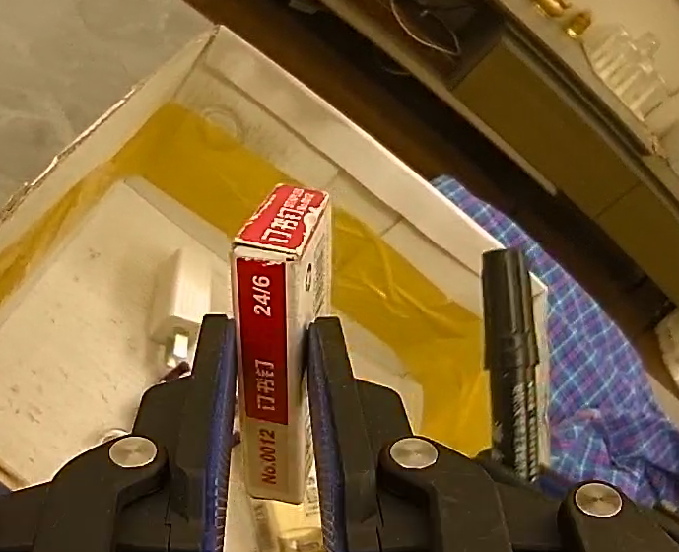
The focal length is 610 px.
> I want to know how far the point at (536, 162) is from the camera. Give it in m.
~1.543 m.
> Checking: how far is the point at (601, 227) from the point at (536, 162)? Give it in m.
~0.301 m.
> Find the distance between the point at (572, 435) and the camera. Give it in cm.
~43.4 cm.
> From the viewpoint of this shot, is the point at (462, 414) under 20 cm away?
No.
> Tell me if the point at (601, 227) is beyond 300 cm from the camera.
No.
